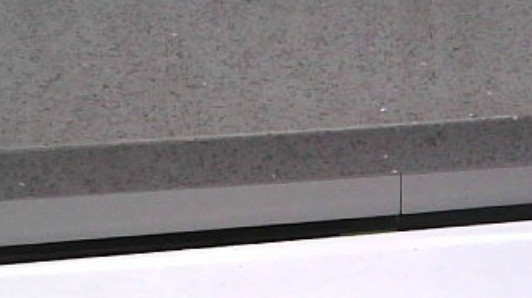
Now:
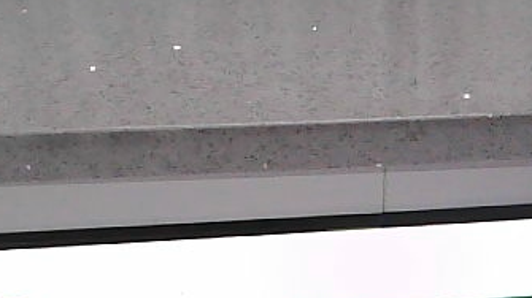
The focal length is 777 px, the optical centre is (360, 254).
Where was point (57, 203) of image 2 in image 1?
[55, 217]
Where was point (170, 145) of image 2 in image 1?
[171, 157]
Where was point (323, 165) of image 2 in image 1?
[335, 172]
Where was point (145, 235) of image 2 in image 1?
[149, 245]
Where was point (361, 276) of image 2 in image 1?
[377, 292]
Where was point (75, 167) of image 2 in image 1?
[71, 181]
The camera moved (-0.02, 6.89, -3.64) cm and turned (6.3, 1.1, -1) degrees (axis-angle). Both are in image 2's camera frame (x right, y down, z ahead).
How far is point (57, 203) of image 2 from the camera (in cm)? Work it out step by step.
In image 1: (55, 217)
Lens distortion: small
Corrected for the turn = (55, 217) rotated by (-6.3, -1.1, 1) degrees = (37, 297)
Disparity in y = 297 − 203 = 94 px
Pixels from centre = 297 − 254 = 43 px
Depth = (focal length × move down − pixels from centre × move ahead) / disparity = (777 × 6.89 − 43 × (-3.64)) / 94 = (5353.53 − (-156.52)) / 94 = 5510.05 / 94 = 58.6 cm
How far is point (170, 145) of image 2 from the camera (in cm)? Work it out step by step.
In image 1: (171, 157)
Lens distortion: small
Corrected for the turn = (171, 157) rotated by (-6.3, -1.1, 1) degrees = (158, 239)
Disparity in y = 239 − 145 = 94 px
Pixels from centre = 239 − 254 = -15 px
Depth = (focal length × move down − pixels from centre × move ahead) / disparity = (777 × 6.89 − (-15) × (-3.64)) / 94 = (5353.53 − 54.6) / 94 = 5298.93 / 94 = 56.4 cm
